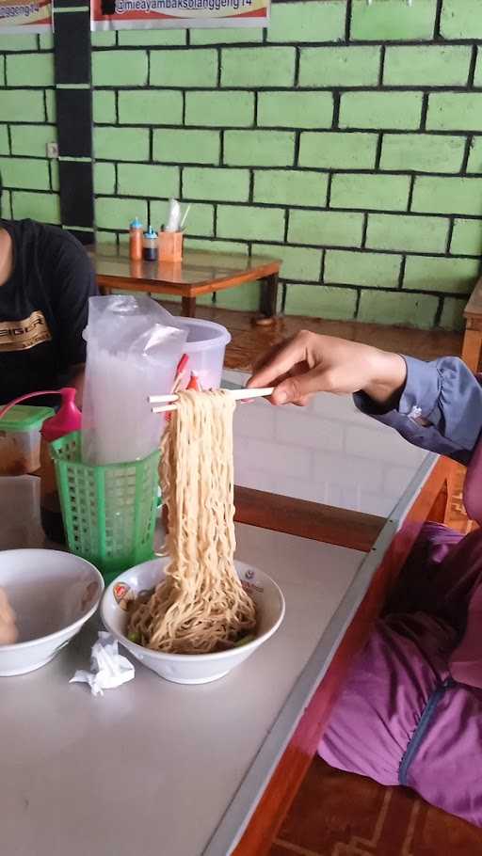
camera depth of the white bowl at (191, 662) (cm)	107
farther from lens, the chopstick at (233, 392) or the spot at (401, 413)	spot at (401, 413)
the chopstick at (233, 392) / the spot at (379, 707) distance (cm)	49
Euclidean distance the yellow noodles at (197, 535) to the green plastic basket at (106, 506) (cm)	12
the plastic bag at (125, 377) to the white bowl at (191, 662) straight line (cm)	33
